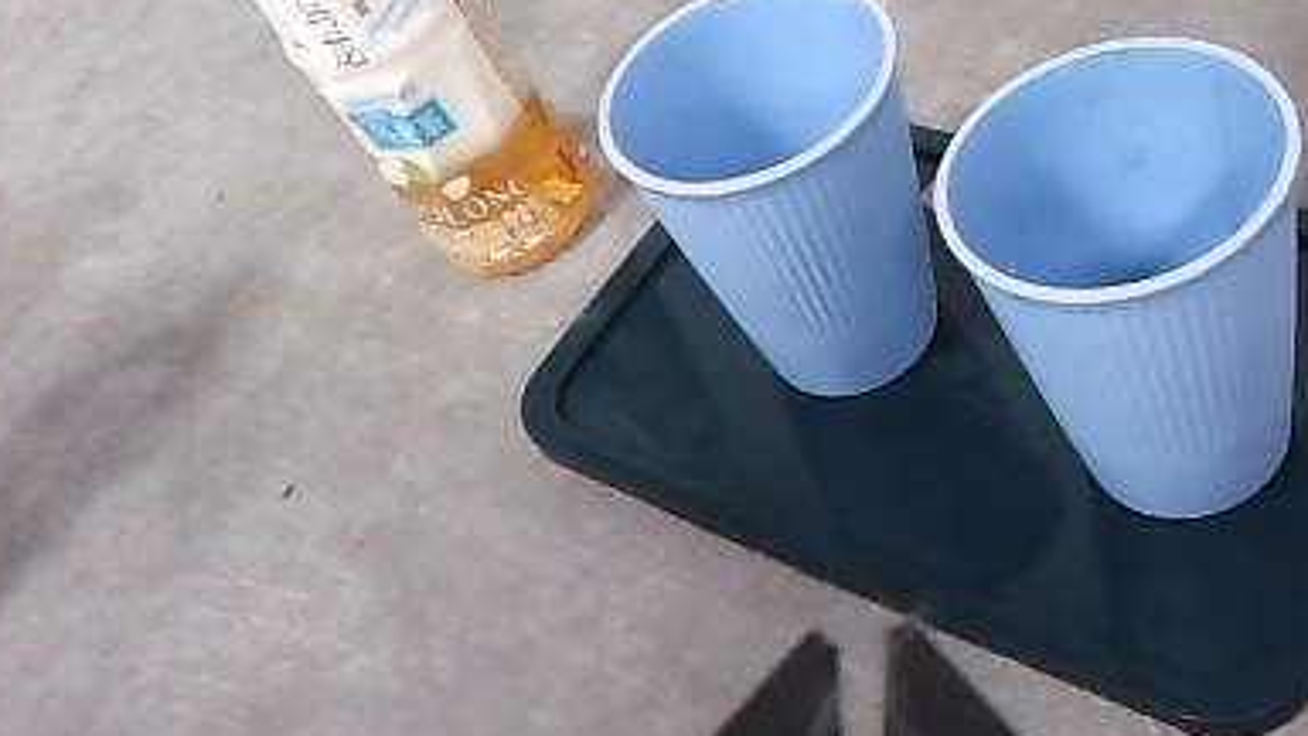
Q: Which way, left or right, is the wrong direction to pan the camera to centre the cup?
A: left
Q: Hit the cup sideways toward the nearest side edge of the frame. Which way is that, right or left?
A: right
